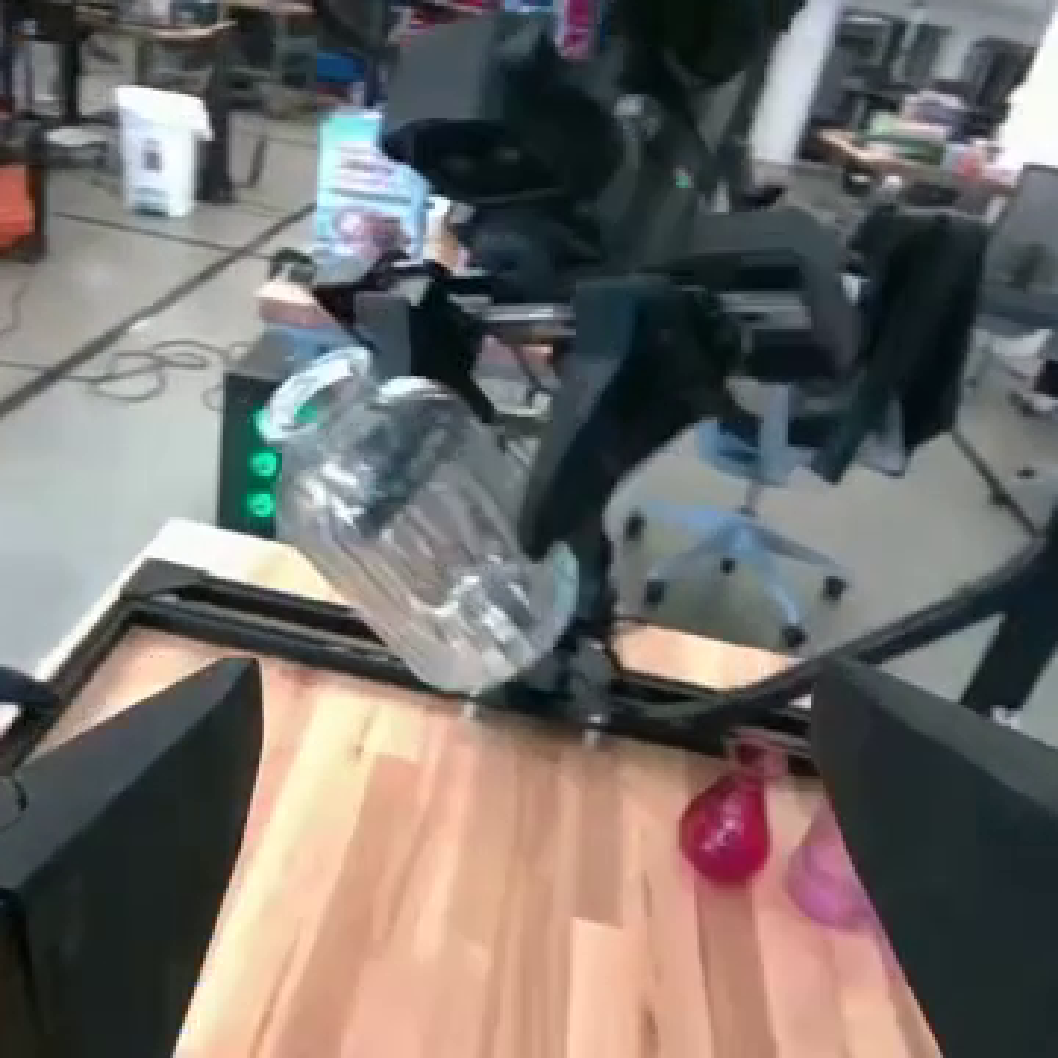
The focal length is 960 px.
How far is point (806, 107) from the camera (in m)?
5.043
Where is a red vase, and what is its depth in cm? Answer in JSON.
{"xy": [724, 821], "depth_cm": 69.9}
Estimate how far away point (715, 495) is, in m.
3.239
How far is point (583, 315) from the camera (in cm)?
26.2
